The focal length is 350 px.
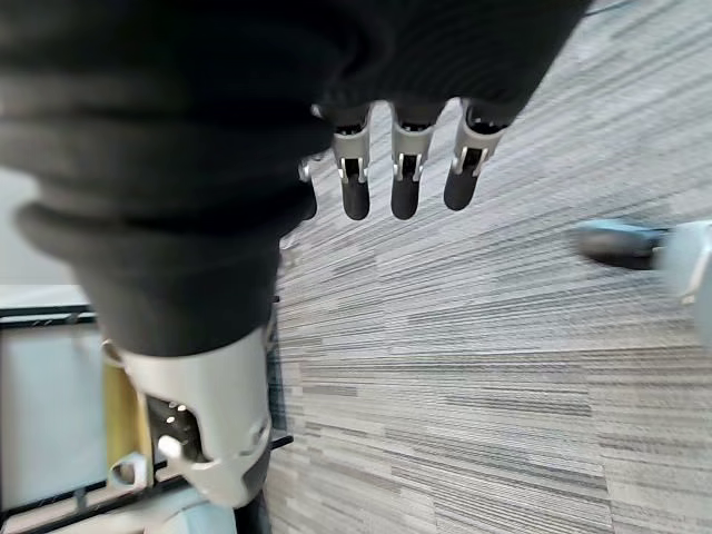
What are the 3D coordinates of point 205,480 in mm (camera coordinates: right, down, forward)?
(-35, 52, 91)

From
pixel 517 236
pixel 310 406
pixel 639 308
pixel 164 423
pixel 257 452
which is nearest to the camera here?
pixel 164 423

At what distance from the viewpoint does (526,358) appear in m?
0.65

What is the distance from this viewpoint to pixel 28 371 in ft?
3.46

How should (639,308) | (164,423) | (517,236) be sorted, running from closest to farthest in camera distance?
(164,423), (639,308), (517,236)

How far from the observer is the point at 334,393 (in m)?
1.09

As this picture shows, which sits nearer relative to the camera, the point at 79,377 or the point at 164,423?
the point at 164,423

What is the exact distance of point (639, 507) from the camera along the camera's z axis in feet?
1.72

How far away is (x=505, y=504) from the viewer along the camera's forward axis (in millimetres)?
688

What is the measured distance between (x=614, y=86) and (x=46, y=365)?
156.0cm

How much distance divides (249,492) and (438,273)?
0.74 meters

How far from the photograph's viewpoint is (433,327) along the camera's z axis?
31.93 inches

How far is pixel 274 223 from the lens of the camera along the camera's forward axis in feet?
0.20

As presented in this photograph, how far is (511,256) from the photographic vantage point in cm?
67.1

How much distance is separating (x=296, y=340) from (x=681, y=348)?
1007mm

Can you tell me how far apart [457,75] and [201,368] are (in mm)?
74

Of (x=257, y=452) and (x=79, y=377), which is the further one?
(x=79, y=377)

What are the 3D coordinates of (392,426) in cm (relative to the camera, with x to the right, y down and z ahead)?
(13.6, 37.8, 91.4)

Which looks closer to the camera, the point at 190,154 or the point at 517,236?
the point at 190,154

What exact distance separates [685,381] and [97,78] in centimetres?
69.9

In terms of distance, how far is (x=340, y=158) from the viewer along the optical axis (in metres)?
0.15

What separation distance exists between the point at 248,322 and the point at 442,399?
0.81 meters

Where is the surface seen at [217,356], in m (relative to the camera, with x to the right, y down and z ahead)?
(-0.023, 0.014, 0.065)
